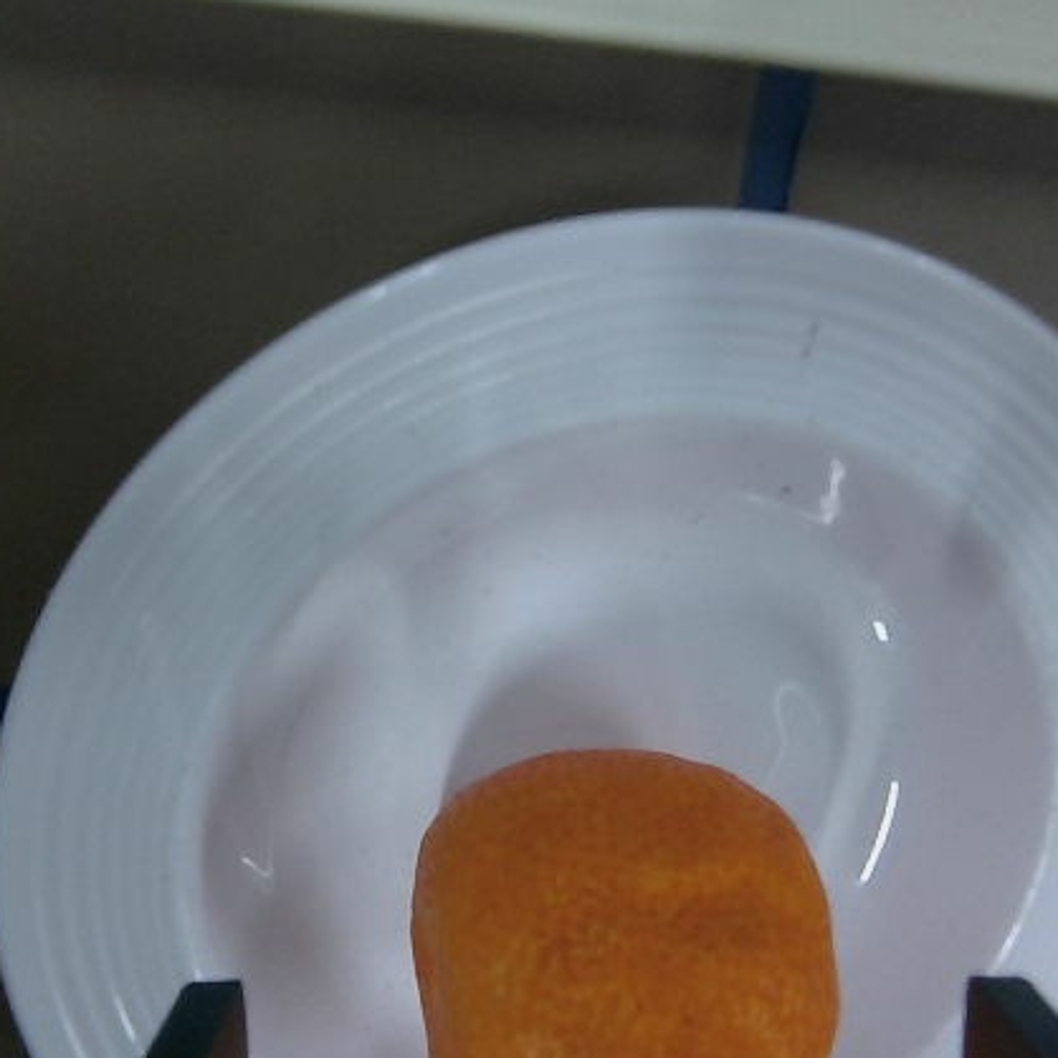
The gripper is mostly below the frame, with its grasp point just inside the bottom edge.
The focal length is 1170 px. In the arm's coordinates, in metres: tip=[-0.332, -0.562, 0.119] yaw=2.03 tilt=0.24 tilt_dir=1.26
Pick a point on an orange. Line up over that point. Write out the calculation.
Orange: pixel (623, 932)
Spot straight below the gripper: (516, 819)
Offset right in the image ≈ 0.016 m
Offset up in the image ≈ -0.015 m
Image right, in the arm's axes = (cos(yaw), sin(yaw)) = (cos(2.03), sin(2.03)) = (-0.443, 0.896)
Image up, in the arm's axes = (-sin(yaw), cos(yaw)) = (-0.896, -0.443)
Move = offset right × image right + offset up × image up = 0.016 × (-0.443, 0.896) + (-0.015) × (-0.896, -0.443) = (0.006, 0.021) m
Target = tip + move = (-0.332, -0.562) + (0.006, 0.021) = (-0.326, -0.541) m
Distance to move = √(0.006² + 0.021²) = 0.022 m
Already lined up (within 0.02 m)? 0.022 ≥ 0.02, so no
